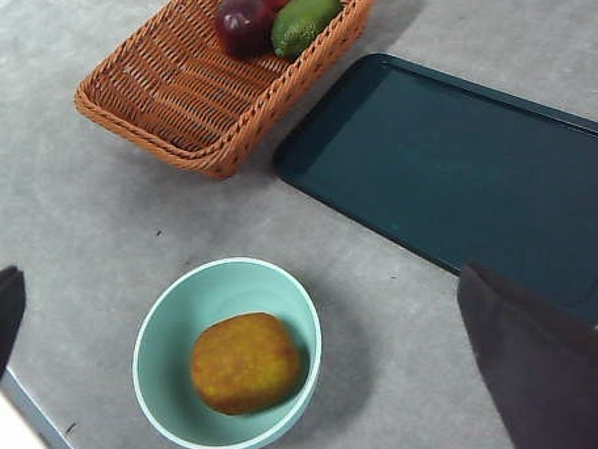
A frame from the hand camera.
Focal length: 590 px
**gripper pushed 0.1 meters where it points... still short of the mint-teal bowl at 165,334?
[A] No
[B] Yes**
B

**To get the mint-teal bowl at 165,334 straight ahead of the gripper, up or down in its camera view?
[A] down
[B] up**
A

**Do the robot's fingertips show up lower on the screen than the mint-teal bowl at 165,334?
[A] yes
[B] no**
B

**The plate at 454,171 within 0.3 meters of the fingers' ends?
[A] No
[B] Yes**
A

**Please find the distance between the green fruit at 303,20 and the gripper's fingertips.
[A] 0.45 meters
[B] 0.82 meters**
A

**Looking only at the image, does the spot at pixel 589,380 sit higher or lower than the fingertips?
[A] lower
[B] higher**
A

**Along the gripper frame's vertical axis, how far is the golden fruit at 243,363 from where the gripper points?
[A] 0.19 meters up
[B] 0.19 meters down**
B

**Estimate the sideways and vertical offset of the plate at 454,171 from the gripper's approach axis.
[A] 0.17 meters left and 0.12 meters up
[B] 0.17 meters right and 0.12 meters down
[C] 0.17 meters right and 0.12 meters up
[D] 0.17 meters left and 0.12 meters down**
B

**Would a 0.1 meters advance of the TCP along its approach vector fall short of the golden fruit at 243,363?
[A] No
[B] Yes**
B

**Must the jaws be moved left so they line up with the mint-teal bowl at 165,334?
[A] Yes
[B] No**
A

